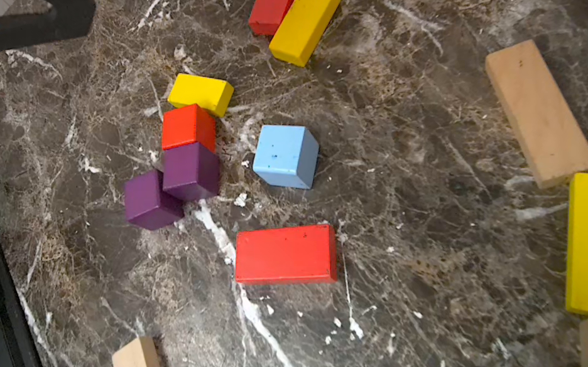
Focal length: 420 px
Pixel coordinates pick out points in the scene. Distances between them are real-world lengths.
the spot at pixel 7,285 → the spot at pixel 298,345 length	26.5 cm
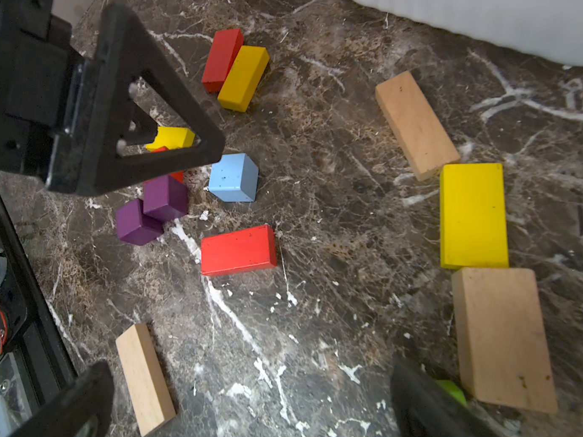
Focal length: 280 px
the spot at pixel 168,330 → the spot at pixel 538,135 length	29.7 cm
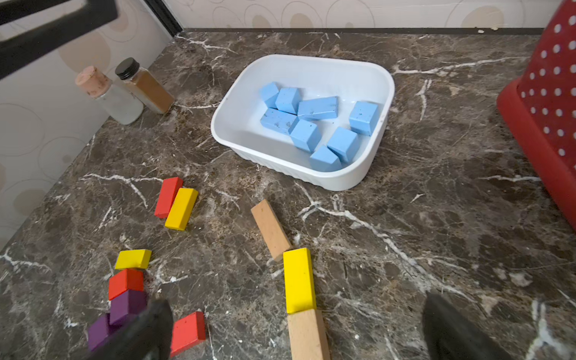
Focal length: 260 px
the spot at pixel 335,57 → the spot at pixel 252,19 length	28.1 cm
